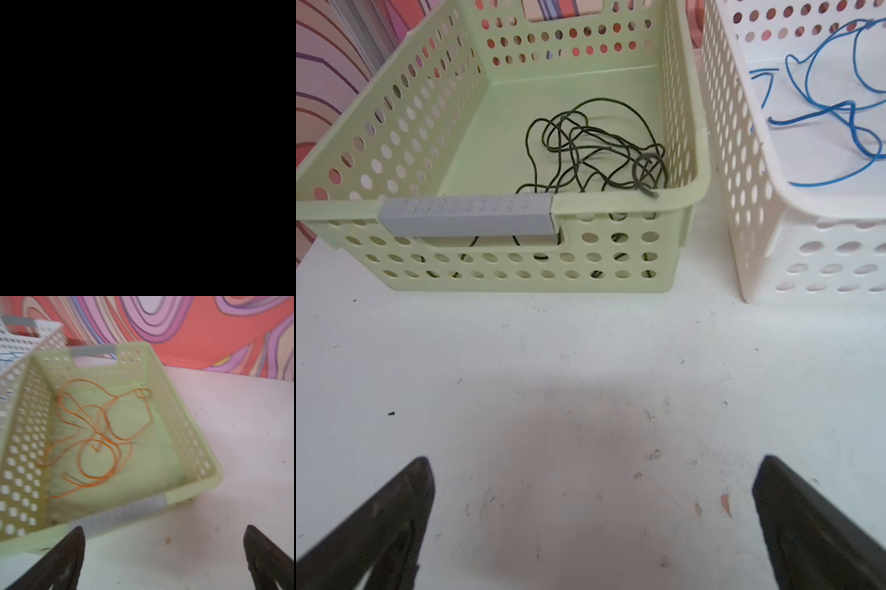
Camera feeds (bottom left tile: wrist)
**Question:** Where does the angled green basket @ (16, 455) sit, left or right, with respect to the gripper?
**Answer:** left

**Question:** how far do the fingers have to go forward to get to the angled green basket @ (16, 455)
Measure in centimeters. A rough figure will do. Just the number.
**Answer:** 10

